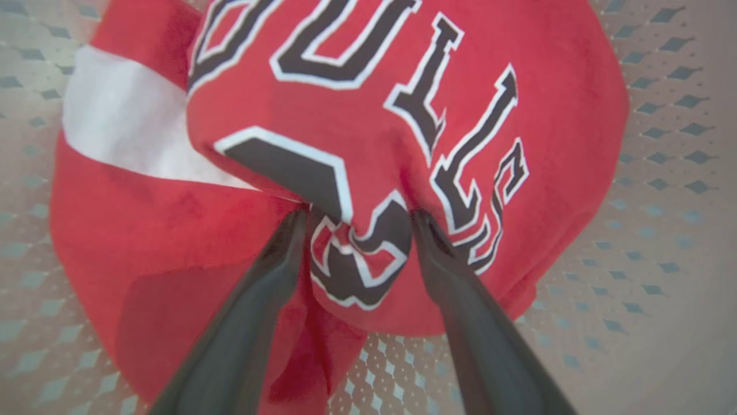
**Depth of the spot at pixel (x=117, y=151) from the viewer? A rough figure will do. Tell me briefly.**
Close to 11 cm.

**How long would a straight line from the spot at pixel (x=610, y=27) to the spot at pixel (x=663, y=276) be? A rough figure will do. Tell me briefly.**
I'd say 11 cm.

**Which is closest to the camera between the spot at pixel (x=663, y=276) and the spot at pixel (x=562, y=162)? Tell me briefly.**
The spot at pixel (x=663, y=276) is closest.

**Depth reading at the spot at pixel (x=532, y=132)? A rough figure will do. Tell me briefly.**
About 14 cm from the camera.

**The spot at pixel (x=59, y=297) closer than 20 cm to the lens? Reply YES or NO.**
YES

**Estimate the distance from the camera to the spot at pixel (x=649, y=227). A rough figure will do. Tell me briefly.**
Its depth is about 13 cm.

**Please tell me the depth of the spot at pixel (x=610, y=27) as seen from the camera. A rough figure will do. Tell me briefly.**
The depth is 12 cm.

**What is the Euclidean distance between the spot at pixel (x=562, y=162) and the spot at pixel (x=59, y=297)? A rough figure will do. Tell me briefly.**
Somewhere around 24 cm.

